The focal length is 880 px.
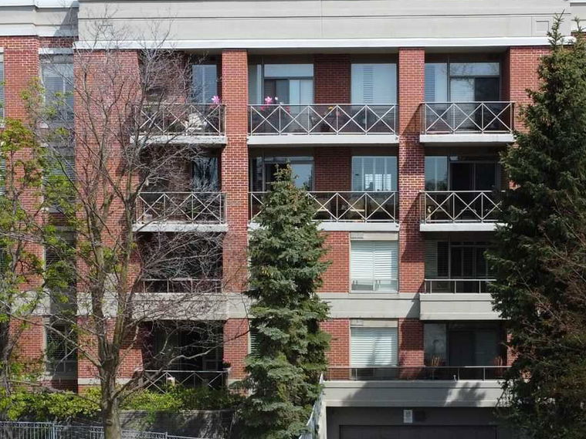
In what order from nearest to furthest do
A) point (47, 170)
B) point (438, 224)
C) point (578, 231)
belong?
1. point (578, 231)
2. point (47, 170)
3. point (438, 224)

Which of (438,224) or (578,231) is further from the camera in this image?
(438,224)

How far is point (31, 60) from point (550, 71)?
17.5 metres

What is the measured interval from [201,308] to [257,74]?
9283 millimetres

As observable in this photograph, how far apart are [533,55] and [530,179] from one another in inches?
349

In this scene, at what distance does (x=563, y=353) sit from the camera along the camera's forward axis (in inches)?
844

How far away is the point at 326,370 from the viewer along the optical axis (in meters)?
27.4

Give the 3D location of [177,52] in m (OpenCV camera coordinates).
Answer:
(-3.80, -5.47, 29.52)

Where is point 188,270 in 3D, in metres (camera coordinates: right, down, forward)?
(-3.49, 1.72, 29.56)

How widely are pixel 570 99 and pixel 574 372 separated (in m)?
7.96

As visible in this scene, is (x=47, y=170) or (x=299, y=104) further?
(x=299, y=104)

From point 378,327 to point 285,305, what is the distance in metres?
6.73

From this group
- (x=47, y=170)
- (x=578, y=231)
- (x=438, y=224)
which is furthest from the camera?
(x=438, y=224)

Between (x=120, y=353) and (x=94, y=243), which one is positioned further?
(x=120, y=353)

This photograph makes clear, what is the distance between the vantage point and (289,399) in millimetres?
23643

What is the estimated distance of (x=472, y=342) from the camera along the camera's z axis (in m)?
30.7

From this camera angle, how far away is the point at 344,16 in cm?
3066

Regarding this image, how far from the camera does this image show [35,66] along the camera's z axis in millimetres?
30988

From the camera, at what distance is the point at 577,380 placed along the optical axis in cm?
1772

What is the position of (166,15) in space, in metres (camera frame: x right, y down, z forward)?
(-4.26, -6.85, 30.36)

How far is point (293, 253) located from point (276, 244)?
54cm

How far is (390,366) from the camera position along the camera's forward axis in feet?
98.6

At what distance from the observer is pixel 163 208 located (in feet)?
92.9
